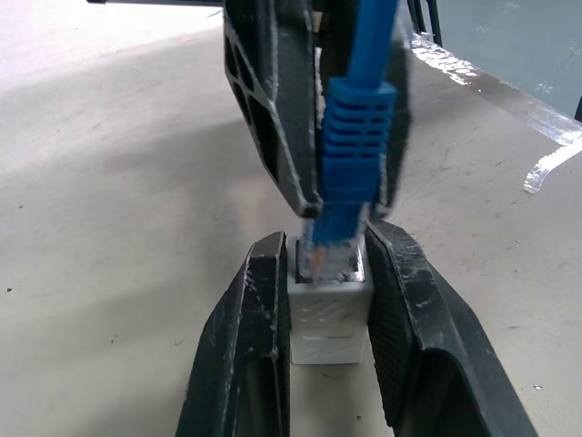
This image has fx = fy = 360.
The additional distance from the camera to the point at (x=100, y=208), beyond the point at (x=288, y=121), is 7.1 cm.
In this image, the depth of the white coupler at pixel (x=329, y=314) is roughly 8.1 cm.
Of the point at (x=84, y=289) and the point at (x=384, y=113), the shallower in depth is the point at (x=384, y=113).
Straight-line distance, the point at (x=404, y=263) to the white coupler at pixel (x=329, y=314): 2.1 cm.
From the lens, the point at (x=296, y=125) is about 6.2 cm away.
